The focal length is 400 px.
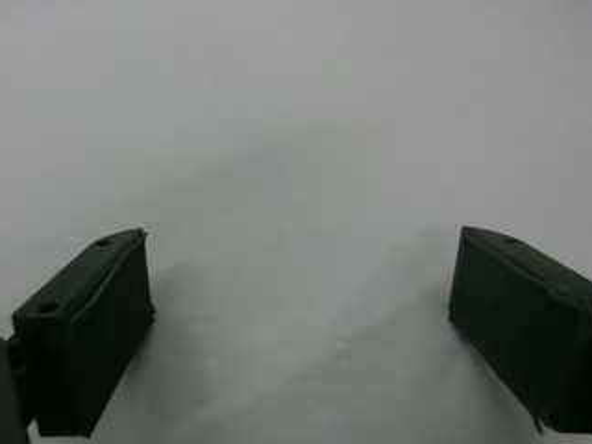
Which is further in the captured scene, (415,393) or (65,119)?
(65,119)

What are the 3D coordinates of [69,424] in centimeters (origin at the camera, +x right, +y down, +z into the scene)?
(-3.5, 3.2, 6.0)

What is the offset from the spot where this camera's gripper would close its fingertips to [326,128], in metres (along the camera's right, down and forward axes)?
(0.008, -0.039, 0.022)

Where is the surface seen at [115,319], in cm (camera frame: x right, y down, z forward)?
(-3.3, 1.8, 7.0)

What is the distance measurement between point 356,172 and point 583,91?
0.095m

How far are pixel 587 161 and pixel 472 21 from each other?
0.076 meters

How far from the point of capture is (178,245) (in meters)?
0.111

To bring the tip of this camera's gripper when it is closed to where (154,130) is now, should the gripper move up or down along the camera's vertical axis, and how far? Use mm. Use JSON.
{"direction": "up", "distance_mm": 38}

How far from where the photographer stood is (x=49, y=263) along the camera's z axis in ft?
0.347

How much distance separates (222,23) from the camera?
0.529 feet

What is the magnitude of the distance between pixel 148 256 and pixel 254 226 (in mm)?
31

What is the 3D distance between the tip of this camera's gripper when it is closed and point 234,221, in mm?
22

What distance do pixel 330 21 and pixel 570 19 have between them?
0.333ft

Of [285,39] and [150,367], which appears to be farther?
[285,39]

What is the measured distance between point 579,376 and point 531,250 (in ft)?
0.077

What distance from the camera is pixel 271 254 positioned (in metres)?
0.112

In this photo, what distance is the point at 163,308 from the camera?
0.102m

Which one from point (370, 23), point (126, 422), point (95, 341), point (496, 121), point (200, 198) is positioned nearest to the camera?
point (95, 341)

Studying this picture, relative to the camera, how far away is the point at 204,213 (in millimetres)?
117

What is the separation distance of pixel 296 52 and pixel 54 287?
0.125 meters

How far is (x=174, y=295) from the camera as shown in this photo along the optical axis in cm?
10.4

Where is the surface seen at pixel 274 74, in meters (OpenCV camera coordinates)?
(-0.008, -0.054, 0.147)

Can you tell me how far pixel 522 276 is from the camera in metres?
0.072

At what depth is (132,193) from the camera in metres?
0.119

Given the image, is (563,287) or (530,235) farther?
(530,235)

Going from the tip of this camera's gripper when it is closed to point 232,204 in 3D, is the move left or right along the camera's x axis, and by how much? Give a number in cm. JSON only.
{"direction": "left", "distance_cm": 2.1}

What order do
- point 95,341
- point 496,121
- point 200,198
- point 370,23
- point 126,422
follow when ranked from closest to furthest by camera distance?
point 95,341 → point 126,422 → point 200,198 → point 496,121 → point 370,23
